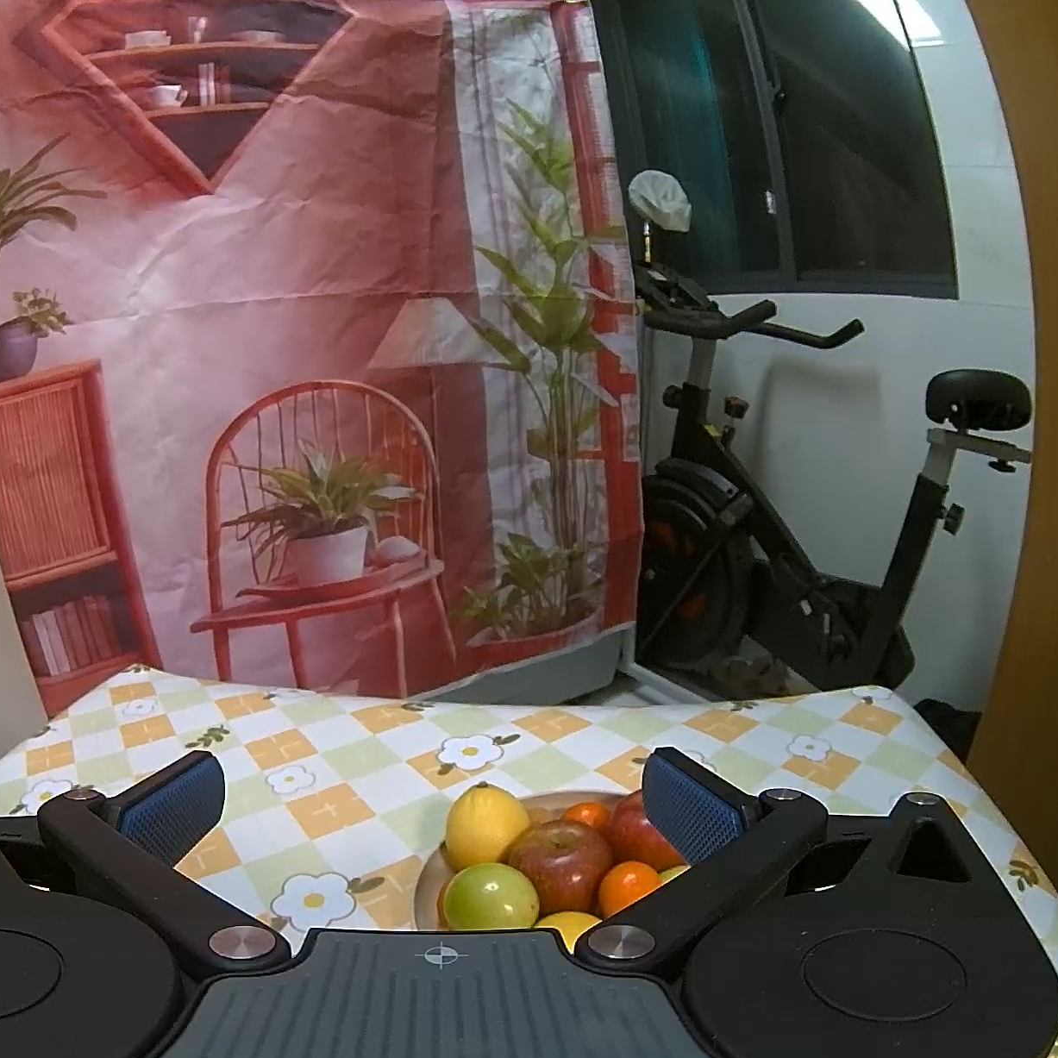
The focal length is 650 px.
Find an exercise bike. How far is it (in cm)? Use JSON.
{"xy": [729, 573], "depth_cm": 127.8}
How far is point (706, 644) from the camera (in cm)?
138.0
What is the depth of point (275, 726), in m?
0.603
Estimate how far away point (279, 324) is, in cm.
90.2
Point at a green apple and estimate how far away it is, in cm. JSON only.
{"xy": [489, 897], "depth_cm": 29.3}
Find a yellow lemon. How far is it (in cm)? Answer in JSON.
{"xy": [489, 819], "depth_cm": 36.8}
